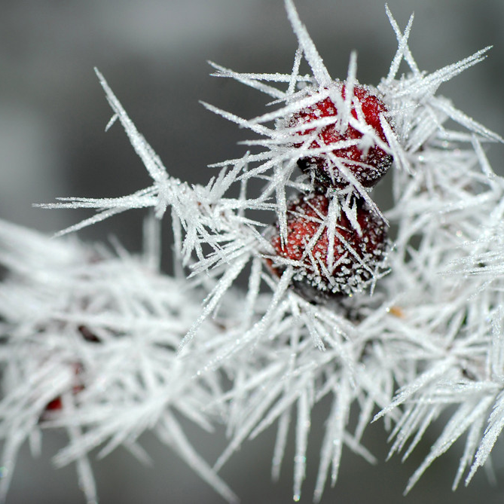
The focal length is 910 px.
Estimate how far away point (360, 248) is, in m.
0.073
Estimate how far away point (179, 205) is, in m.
0.072
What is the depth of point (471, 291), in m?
0.083
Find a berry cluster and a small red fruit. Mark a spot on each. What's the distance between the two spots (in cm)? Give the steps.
Berry cluster: at (328, 209), depth ≈ 7.1 cm
Small red fruit: at (318, 253), depth ≈ 7.2 cm
Gap in the image plane ≈ 0.3 cm
Depth gap = 7.2 - 7.1 = 0.1 cm
Distance = sqrt(gap in the image plane^2 + depth gap^2) = sqrt(0.3^2 + 0.1^2) = 0.3 cm
